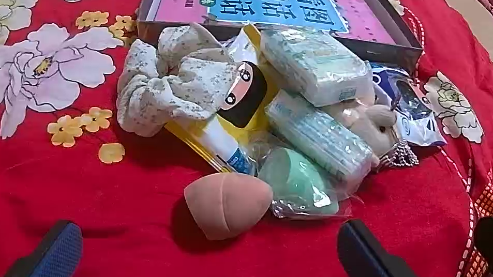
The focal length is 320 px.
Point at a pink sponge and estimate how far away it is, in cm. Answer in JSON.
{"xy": [226, 204], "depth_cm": 16.6}
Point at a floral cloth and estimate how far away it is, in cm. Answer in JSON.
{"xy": [175, 80], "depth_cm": 20.1}
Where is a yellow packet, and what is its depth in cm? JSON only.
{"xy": [242, 101], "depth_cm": 22.1}
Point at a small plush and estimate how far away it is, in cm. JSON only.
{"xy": [376, 122], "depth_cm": 19.6}
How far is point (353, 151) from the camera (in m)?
0.180
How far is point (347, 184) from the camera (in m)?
0.183
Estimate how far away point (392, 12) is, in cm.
34.4
